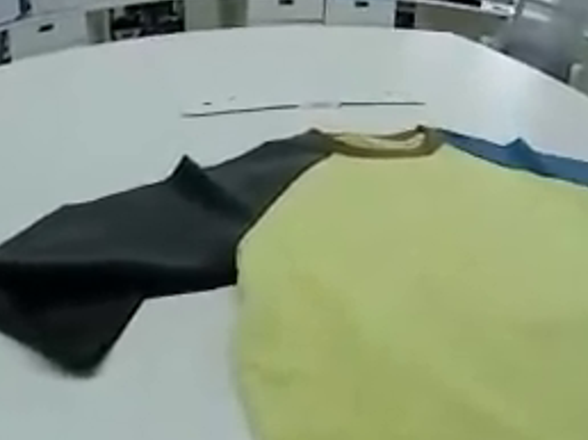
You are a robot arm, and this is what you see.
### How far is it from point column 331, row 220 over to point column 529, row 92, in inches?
Roughly 23.3 inches.

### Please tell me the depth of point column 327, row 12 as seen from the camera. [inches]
It's 92.5 inches away.

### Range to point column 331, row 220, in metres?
Point column 331, row 220 sits about 0.323 metres away.

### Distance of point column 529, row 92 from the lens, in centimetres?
Somewhere near 72.9 centimetres.

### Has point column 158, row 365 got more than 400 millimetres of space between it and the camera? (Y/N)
N

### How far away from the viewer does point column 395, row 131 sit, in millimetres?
Maybe 490 millimetres.

